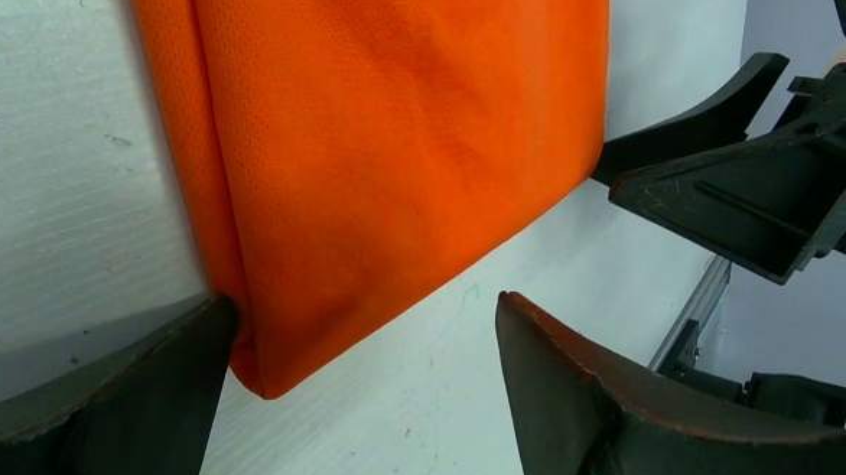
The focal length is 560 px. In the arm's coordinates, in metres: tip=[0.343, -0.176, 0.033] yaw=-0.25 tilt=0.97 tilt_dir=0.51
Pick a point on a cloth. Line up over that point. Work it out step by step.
Cloth: at (376, 31)
Spot straight below the gripper: (334, 290)
Gap right in the image ≈ 0.015 m
Gap up in the image ≈ 0.069 m
Image right, in the arm's axes = (cos(yaw), sin(yaw)) = (cos(-0.25), sin(-0.25)) = (0.969, -0.247)
Image up, in the arm's axes = (-sin(yaw), cos(yaw)) = (0.247, 0.969)
Move = gap right × image right + gap up × image up = 0.015 × (0.969, -0.247) + 0.069 × (0.247, 0.969) = (0.032, 0.063) m
Goal = tip + move = (0.343, -0.176) + (0.032, 0.063) = (0.375, -0.113) m
Length of the move = √(0.032² + 0.063²) = 0.071 m
Lined up before the move (within 0.02 m)? 0.071 ≥ 0.02, so no
